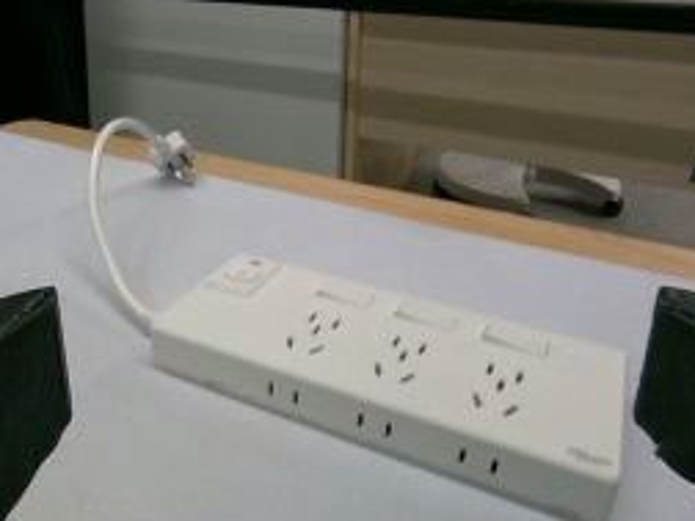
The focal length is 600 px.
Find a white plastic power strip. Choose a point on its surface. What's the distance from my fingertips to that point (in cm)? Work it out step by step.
Where the fingertips would meet: pixel (344, 302), depth ≈ 11.2 cm
White plastic power strip: pixel (481, 398), depth ≈ 25.0 cm
Forward = object depth - fingertip depth = 25.0 - 11.2 = 13.8 cm
Right of the fingertips ≈ 6.8 cm
Down from the fingertips ≈ 4.8 cm
Total distance = √(forward² + right² + down²) = √(13.8² + 6.8² + 4.8²) = 16.1 cm
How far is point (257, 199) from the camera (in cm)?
49.0
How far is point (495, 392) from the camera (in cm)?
25.2
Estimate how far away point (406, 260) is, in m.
0.40
